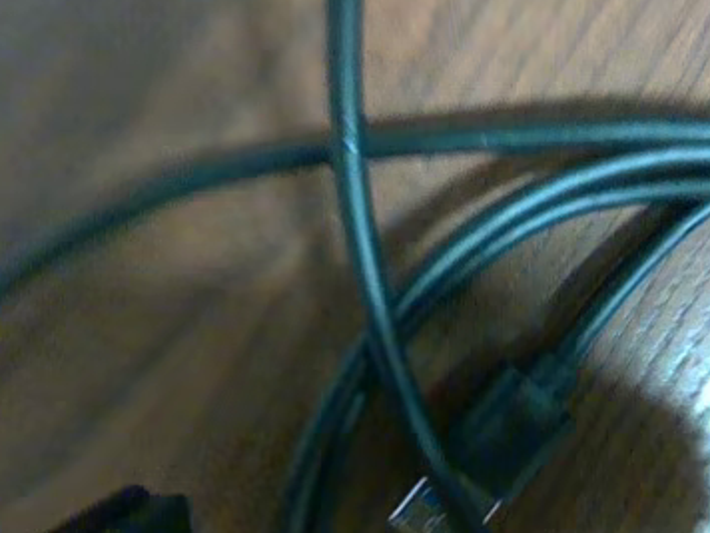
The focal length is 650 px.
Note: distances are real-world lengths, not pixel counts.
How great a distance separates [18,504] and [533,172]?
9.7 cm

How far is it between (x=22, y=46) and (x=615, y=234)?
3.85 inches

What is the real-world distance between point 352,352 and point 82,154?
0.05 m

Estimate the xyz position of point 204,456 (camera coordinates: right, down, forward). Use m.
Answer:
(-0.023, 0.030, 0.105)

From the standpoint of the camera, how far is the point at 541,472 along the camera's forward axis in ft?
0.32

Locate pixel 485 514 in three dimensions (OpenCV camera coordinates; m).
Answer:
(0.019, 0.037, 0.094)

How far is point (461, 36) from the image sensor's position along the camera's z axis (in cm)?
10.1

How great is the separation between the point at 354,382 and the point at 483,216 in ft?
0.10

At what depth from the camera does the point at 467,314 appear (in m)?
0.10

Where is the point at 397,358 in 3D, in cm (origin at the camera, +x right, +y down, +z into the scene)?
(0.6, 1.3, 9.2)

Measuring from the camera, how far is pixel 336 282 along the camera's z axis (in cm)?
10.3

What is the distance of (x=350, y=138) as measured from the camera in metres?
0.09

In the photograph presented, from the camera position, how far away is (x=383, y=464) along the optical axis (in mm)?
101

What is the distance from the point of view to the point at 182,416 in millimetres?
106

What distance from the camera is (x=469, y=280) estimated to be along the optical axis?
9.9 cm

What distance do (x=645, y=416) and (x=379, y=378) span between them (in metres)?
0.04

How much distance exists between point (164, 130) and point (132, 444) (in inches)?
1.95

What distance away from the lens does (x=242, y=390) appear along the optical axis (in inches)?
4.13
